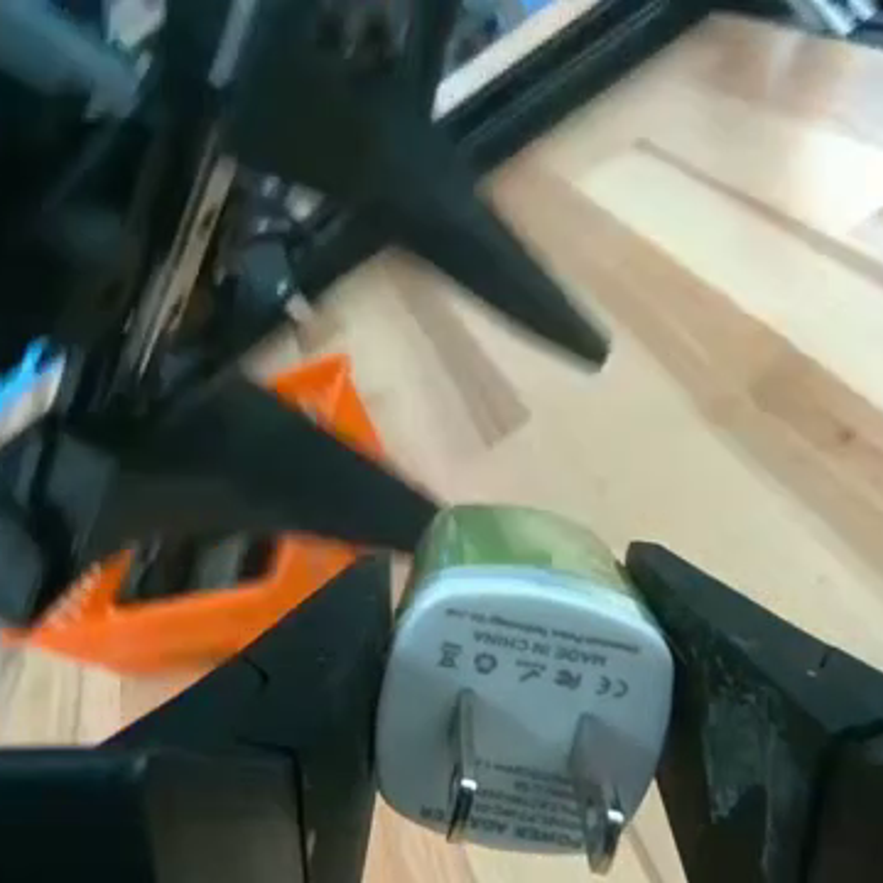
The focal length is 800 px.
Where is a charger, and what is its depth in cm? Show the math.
Pixel: (528, 670)
Edges: (391, 652), (667, 712)
Apparent size = √((667 - 391)² + (712 - 652)²) = 282 px
Actual size ≈ 2.9 cm
Distance = focal length · actual size / apparent size = 800 · 2.9 / 282 = 8.2 cm
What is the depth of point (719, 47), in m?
0.446
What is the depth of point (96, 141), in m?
0.131
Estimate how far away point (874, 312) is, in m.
0.274
